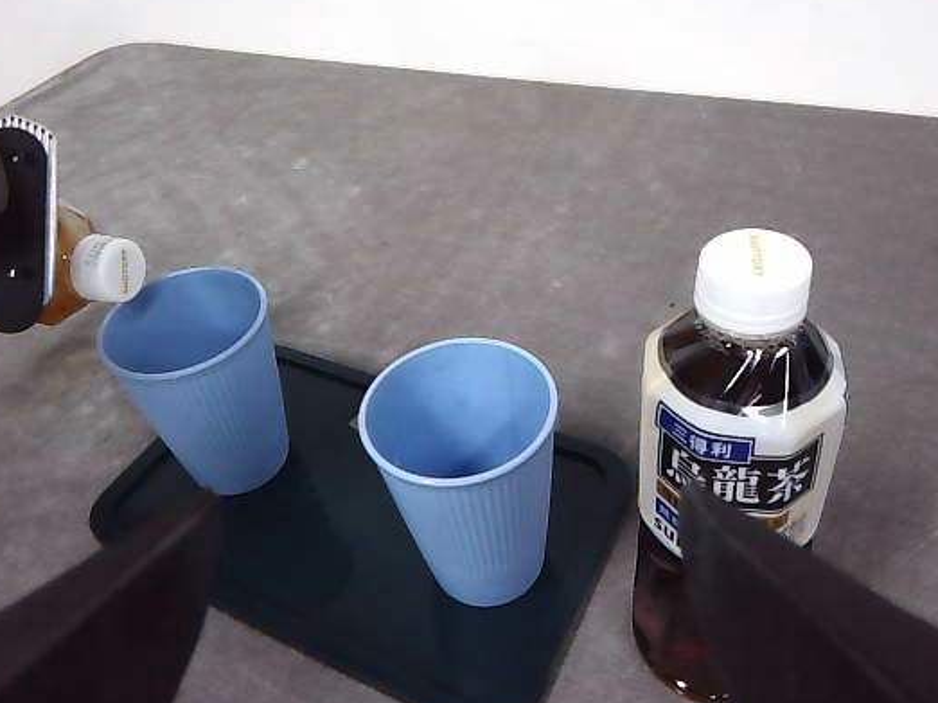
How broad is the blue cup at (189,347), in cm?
Approximately 7.3 cm

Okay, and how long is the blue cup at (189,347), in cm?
Approximately 11.7 cm

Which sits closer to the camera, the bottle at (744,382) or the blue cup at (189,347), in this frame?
The bottle

